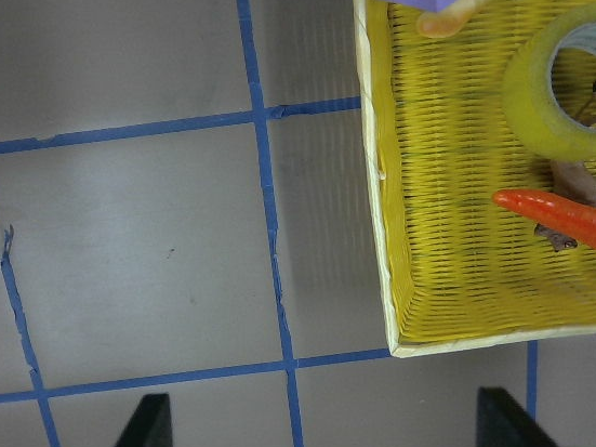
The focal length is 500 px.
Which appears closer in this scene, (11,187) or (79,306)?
(11,187)

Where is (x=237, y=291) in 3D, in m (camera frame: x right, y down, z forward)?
(-0.055, 0.062, 0.456)

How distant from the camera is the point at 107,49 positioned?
395 millimetres

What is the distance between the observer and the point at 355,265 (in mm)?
455

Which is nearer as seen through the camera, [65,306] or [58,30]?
[58,30]

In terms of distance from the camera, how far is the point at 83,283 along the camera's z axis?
0.447 m

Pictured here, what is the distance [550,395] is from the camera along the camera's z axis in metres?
0.502

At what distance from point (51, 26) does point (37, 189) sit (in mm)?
134

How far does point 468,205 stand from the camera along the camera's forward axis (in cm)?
43.4

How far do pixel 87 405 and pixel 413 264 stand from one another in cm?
33.8

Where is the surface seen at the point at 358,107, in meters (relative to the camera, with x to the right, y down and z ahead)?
(0.050, -0.096, 0.417)

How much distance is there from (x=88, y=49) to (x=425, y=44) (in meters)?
0.268

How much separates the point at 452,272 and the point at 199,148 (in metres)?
0.245

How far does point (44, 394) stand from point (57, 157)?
232 mm

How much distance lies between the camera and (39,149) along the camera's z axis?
41.4 cm

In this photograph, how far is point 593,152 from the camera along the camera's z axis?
1.180ft

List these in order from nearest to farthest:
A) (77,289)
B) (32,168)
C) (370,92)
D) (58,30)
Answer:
1. (370,92)
2. (58,30)
3. (32,168)
4. (77,289)

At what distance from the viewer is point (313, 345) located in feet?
1.556

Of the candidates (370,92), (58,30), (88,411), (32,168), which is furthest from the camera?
(88,411)

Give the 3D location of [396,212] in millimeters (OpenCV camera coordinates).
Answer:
(79, -9, 407)

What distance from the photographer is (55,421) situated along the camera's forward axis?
1.590 ft

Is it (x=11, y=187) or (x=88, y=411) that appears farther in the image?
(x=88, y=411)

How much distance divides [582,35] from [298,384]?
37.7cm
